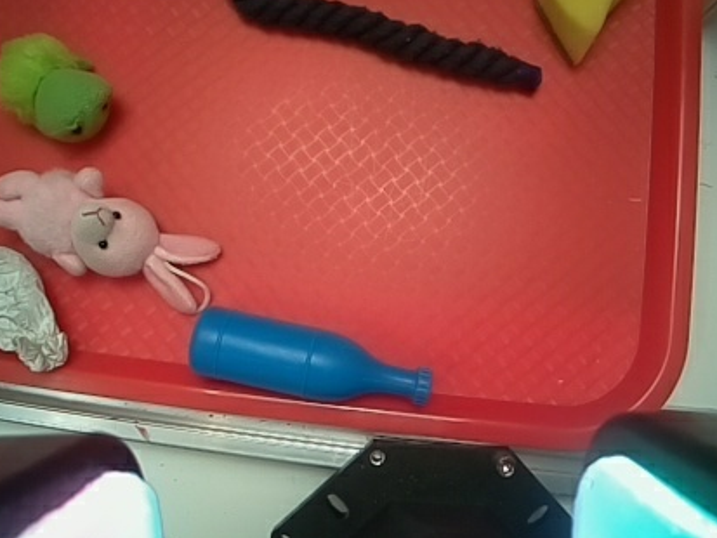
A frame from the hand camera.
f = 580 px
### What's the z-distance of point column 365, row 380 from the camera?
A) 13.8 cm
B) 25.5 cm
B)

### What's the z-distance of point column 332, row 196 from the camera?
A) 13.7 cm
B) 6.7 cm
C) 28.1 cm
C)

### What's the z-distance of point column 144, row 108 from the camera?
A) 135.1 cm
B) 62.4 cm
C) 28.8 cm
C)

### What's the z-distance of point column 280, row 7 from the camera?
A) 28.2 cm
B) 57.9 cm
A)

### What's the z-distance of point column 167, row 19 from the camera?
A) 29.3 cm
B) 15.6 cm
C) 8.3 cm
A)

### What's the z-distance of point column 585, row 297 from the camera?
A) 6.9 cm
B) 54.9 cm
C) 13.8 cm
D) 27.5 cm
D)

